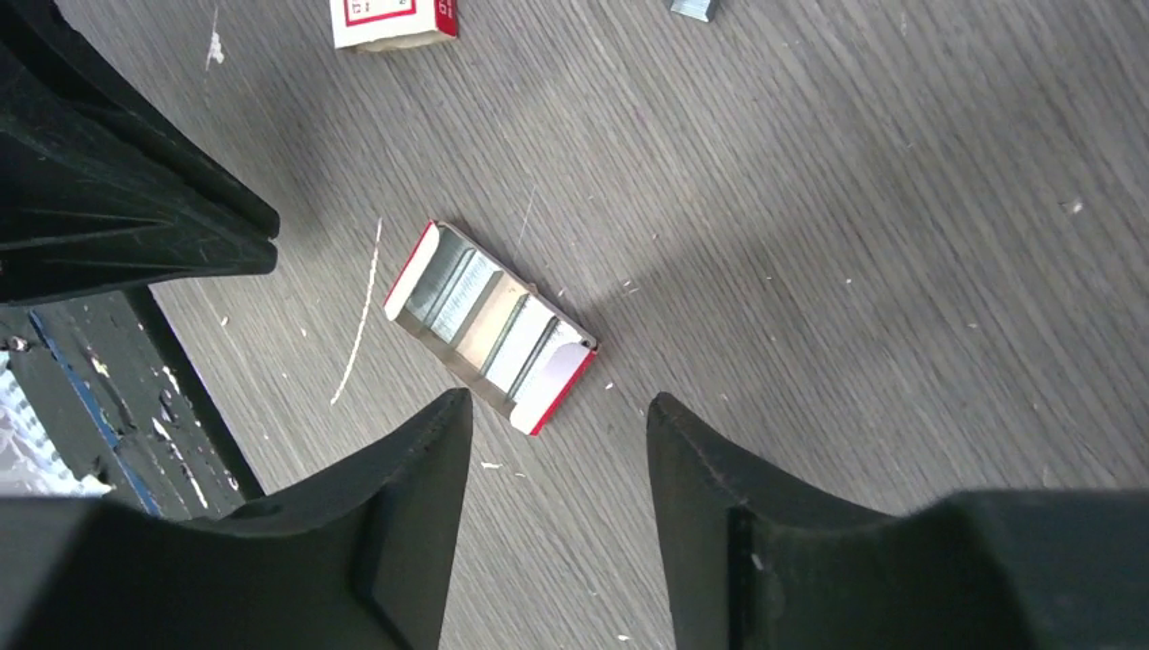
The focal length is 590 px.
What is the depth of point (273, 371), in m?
0.246
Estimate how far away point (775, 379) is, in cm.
17.5
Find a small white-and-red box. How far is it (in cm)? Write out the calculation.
Pixel: (420, 27)
Edge pixels: (333, 25), (457, 25)
Apparent size = 457 - 333 = 124 px
Actual size: about 4.1 cm
Depth = focal length * actual size / apparent size = 590 * 4.1 / 124 = 19.5 cm
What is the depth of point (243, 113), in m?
0.225
